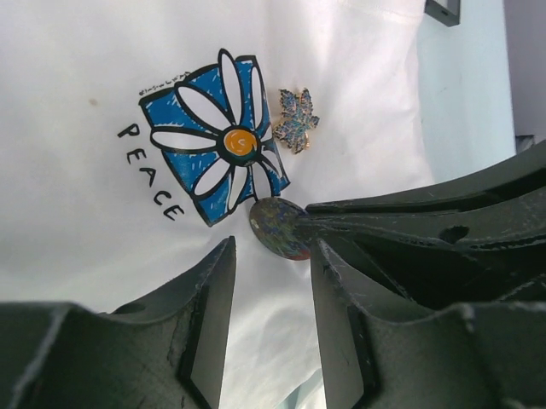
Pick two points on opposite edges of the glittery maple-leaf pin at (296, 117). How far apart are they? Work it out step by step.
Actual span ≈ 3.7 cm
Endpoints: (291, 149), (302, 90)
Span in the image = √((302 - 291)² + (149 - 90)²) = 60 px
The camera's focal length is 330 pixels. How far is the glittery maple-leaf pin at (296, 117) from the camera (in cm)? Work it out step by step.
Depth = focal length × actual span / span in the image = 330 × 3.7 / 60 = 20.4 cm
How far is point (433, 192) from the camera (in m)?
0.136
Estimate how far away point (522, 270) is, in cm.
9.7
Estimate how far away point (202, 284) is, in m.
0.094
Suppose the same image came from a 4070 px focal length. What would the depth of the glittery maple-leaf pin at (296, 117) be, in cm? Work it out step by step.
Depth = focal length × actual span / span in the image = 4070 × 3.7 / 60 = 251.0 cm
